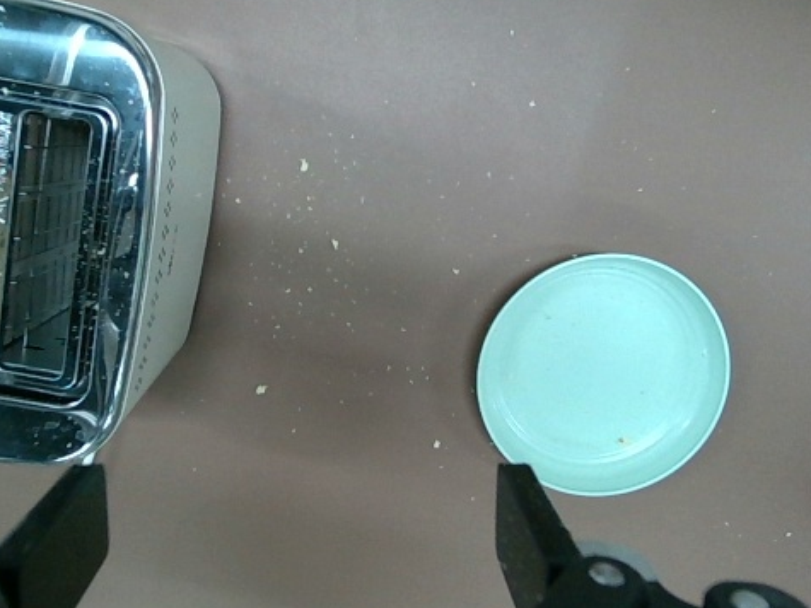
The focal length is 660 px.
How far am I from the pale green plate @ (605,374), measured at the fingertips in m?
0.432 m
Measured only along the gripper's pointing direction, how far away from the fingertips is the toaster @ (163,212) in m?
0.205 m
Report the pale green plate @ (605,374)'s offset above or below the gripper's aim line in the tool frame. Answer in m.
0.088 m down
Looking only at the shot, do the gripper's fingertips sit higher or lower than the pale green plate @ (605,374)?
lower
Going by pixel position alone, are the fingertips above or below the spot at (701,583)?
above
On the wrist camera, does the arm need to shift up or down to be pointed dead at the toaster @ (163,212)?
up
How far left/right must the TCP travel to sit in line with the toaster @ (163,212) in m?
0.090 m to the left
